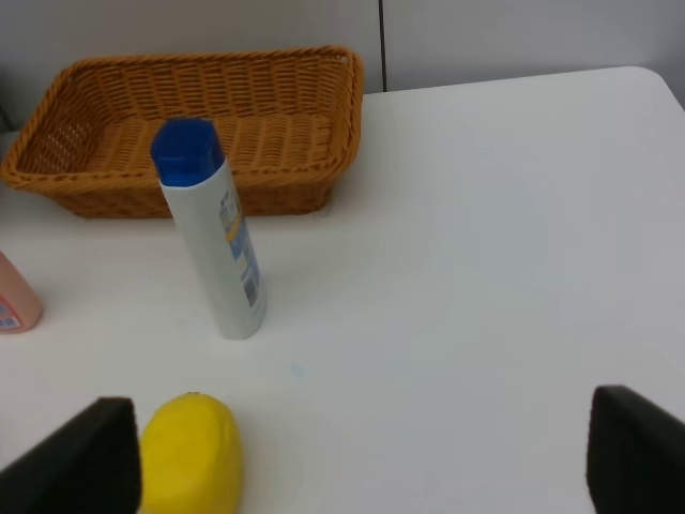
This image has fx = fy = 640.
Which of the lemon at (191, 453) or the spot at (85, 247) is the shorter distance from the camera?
lemon at (191, 453)
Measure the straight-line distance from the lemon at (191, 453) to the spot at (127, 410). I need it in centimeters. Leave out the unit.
25.9
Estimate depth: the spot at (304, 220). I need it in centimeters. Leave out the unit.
55.3
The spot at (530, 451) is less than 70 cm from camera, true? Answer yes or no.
Yes.
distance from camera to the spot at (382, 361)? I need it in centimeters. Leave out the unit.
44.7
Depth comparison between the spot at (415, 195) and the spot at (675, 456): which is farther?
spot at (415, 195)
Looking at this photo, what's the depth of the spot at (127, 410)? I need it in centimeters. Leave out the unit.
11.6
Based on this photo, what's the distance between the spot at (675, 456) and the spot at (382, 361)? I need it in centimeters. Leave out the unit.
36.0
